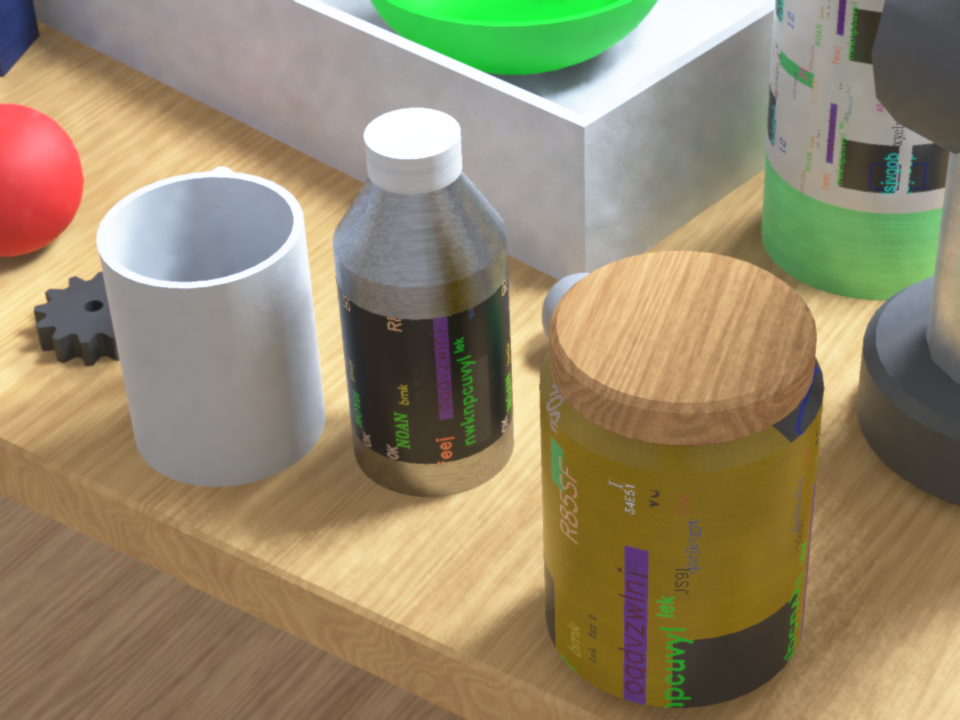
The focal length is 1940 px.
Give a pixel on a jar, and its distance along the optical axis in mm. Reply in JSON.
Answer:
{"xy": [678, 476], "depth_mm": 521}

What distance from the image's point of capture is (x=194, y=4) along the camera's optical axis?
847mm

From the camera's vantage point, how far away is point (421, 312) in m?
0.616

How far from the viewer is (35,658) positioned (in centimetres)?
180.8

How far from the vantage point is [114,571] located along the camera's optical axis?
1.896m

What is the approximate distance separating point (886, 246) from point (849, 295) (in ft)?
0.088

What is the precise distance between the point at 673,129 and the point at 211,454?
22.5cm

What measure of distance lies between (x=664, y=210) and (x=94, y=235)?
23.3 cm

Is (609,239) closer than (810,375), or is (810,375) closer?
(810,375)

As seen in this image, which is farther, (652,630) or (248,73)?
(248,73)

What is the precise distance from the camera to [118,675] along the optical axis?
1.787 meters

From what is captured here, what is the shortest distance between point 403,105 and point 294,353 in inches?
6.26

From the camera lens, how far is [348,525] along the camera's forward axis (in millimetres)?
655

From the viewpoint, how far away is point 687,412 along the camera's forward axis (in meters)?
0.512

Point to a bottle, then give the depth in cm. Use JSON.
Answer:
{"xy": [424, 313], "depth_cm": 61.6}

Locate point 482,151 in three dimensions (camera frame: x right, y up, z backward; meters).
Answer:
(0.001, 0.081, -0.756)

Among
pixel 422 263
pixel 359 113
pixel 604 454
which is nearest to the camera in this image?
pixel 604 454

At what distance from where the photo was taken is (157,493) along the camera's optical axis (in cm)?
67.1

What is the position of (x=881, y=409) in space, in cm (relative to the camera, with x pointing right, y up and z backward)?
(13.5, -1.7, -65.4)
